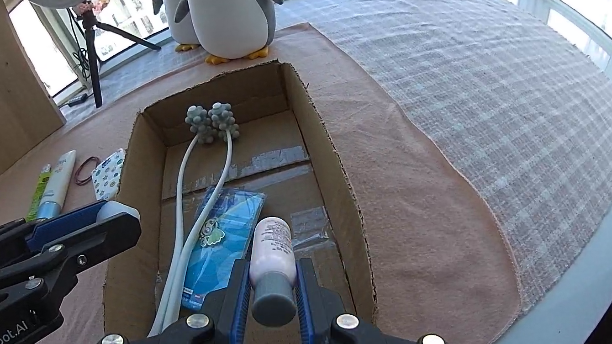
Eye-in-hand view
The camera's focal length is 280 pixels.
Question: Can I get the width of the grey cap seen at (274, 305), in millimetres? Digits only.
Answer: 14

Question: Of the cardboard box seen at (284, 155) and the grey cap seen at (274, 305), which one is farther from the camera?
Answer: cardboard box

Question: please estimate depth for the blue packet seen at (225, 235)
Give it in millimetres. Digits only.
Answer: 223

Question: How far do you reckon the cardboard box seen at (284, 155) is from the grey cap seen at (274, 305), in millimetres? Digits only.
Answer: 191

